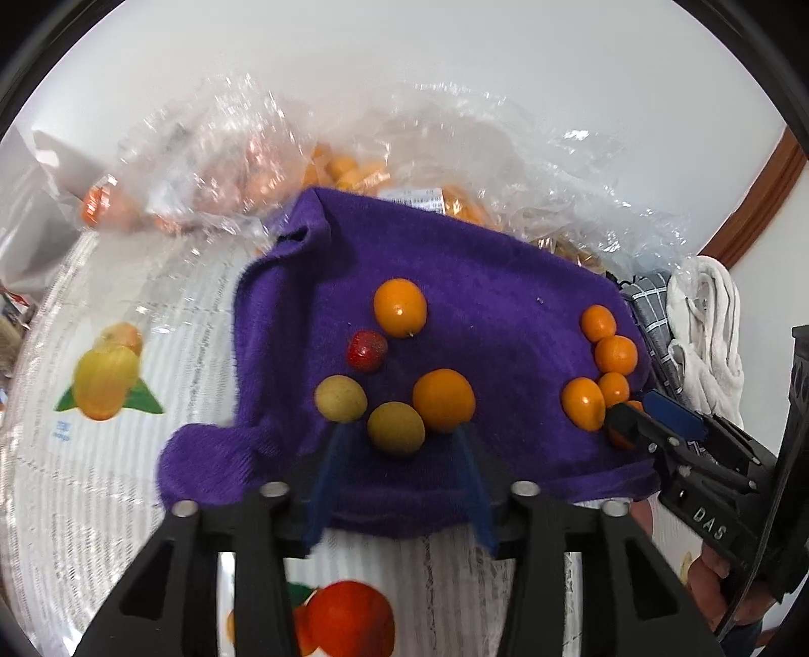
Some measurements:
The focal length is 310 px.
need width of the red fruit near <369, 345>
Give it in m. Close to 0.020 m.
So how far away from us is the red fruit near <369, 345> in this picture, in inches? About 6.5 in.
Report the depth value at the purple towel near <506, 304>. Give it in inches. Roughly 9.8 in.
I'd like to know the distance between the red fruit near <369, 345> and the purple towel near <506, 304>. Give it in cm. 13.9 cm or so.
